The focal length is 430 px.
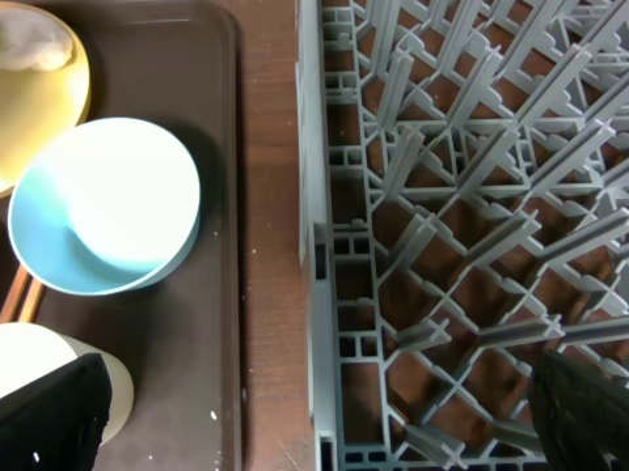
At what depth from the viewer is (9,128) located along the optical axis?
0.33m

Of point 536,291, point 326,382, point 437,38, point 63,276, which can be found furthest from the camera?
point 437,38

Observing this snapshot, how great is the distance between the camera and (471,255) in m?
0.29

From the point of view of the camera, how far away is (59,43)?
1.070ft

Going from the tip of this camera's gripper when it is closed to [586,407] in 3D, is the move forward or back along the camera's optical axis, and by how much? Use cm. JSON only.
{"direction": "back", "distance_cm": 1.9}

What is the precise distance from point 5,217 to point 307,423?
0.854ft

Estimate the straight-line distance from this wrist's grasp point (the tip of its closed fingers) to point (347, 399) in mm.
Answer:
187

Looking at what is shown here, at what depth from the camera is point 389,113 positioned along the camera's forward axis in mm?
304

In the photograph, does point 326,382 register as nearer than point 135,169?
Yes

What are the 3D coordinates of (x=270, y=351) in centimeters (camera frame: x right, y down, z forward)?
(-2.9, 7.6, 27.9)

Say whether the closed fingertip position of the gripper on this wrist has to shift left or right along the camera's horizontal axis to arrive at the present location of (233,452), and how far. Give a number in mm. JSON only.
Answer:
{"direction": "left", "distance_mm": 48}

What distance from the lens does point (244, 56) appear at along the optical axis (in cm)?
35.6

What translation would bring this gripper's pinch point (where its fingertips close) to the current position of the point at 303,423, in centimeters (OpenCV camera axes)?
(-0.6, 8.3, 17.0)

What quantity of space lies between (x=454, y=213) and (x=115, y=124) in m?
0.24

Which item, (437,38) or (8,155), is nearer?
(8,155)

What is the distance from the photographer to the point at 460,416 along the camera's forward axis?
266mm

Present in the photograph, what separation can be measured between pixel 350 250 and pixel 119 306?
16.1 cm

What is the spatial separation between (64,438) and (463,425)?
0.24 meters

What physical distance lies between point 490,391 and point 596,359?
0.07 metres

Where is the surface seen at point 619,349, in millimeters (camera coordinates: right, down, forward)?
(198, 75, 276)

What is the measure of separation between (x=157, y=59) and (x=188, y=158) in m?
0.14

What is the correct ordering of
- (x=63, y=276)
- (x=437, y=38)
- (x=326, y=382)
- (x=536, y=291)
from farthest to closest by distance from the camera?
(x=437, y=38) > (x=536, y=291) > (x=63, y=276) > (x=326, y=382)

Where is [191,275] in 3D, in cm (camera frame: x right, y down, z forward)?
(-8.5, 2.8, 29.5)

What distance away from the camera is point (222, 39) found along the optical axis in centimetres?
36.0

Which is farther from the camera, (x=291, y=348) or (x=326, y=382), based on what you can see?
(x=291, y=348)

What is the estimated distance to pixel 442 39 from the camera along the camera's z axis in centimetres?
35.7

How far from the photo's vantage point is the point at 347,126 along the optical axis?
1.067ft
